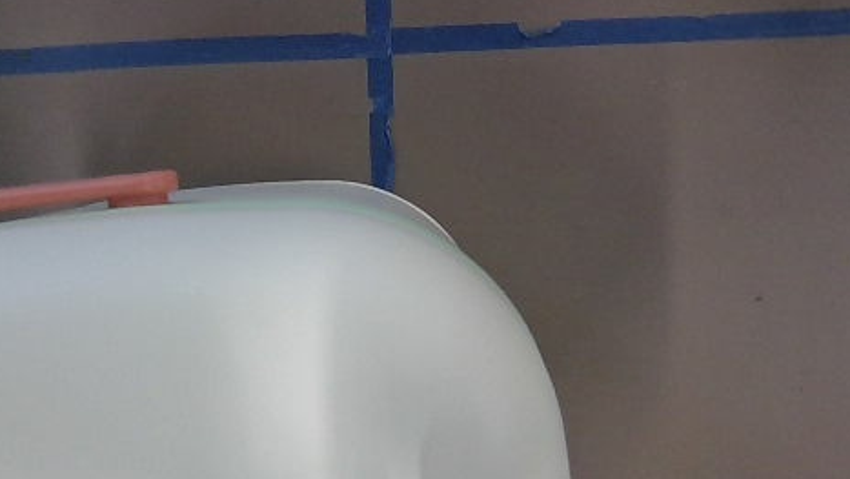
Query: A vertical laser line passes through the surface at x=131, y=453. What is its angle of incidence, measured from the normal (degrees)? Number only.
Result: 8
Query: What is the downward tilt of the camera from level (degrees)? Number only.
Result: 81
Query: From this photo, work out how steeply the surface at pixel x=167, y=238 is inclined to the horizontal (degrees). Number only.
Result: 54
